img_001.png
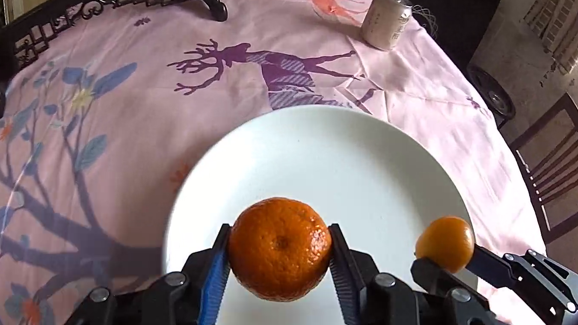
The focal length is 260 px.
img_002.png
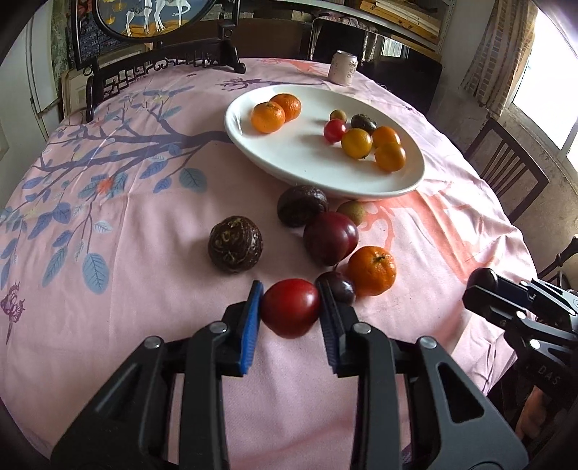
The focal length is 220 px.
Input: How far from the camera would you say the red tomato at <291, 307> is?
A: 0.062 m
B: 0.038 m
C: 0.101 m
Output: C
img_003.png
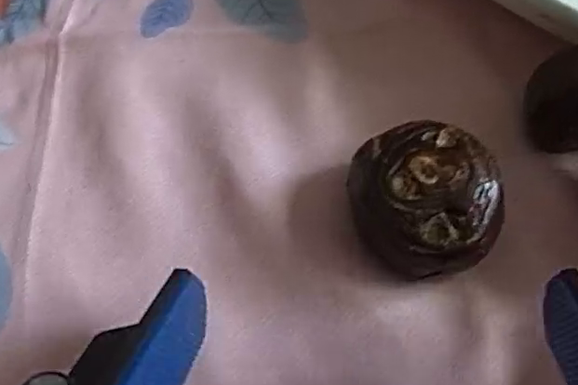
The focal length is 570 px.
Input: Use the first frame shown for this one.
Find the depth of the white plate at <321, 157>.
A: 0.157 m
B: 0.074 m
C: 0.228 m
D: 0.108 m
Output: C
